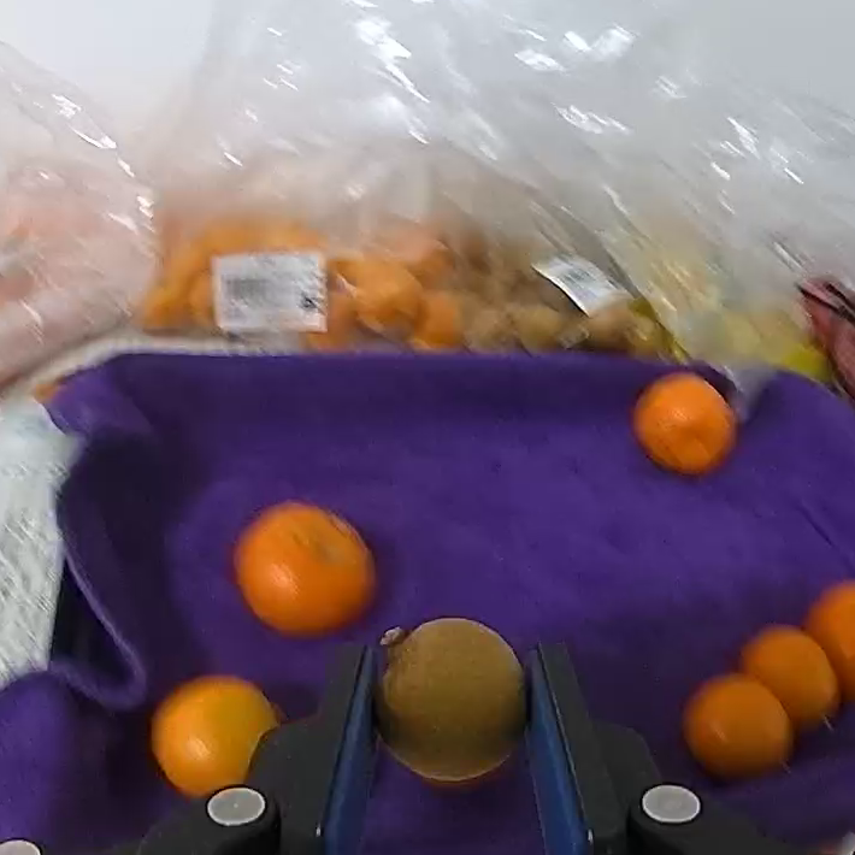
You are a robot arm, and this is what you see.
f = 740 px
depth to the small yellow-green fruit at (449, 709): 107 millimetres
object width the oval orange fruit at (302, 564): 41 millimetres
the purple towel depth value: 303 millimetres
